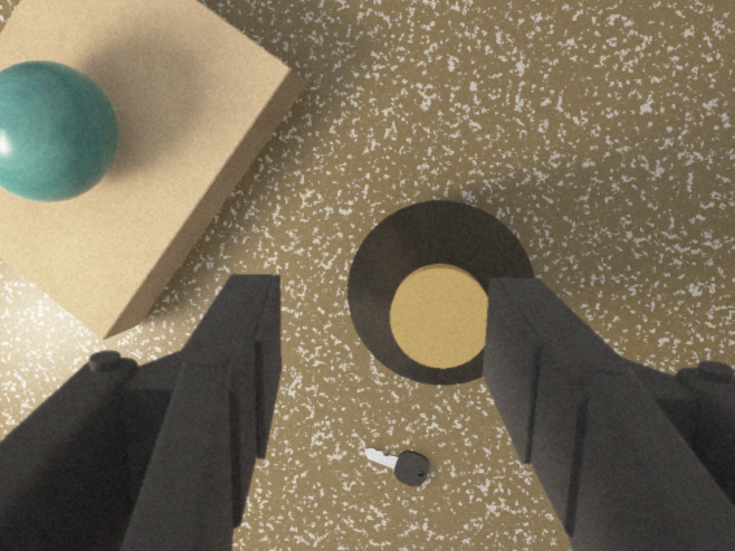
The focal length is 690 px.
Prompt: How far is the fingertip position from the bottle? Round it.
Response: 0.06 m away.

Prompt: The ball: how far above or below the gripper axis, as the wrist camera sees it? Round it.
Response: Around 0.03 m up, I think.

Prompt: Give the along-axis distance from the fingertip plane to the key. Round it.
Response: Still 0.20 m.

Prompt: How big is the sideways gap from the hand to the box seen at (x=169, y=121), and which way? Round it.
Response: It's 0.10 m left.

